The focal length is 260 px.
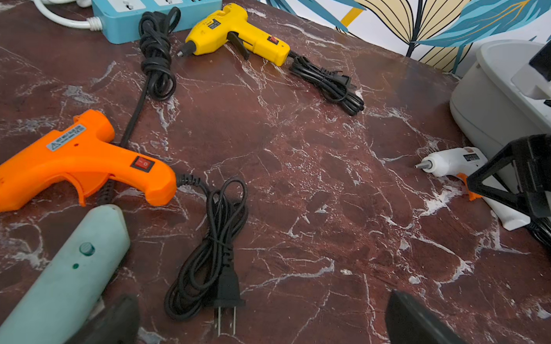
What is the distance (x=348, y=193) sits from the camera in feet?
0.961

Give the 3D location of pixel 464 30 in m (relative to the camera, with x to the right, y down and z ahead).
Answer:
(0.355, -0.250, 0.498)

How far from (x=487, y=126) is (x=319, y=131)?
249 millimetres

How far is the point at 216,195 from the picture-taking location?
0.238m

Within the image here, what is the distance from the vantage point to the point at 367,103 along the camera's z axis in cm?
38.7

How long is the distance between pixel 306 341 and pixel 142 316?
0.121 meters

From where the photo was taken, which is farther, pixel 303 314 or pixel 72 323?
pixel 303 314

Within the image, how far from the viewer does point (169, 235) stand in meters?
0.212

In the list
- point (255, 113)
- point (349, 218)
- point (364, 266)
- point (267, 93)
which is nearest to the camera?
point (364, 266)

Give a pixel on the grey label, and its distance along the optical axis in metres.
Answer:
(68, 137), 0.196 metres

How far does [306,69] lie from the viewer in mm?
353

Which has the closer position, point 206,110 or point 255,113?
point 206,110

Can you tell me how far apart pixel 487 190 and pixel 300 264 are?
0.741 ft

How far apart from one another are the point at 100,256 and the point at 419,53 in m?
0.615

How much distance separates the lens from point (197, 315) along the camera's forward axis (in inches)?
7.57

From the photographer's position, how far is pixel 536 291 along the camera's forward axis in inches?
12.29

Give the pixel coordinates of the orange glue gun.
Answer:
[71,165]

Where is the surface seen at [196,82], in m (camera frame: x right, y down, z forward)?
(-0.094, -0.100, 0.300)

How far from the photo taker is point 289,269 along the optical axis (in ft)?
0.759
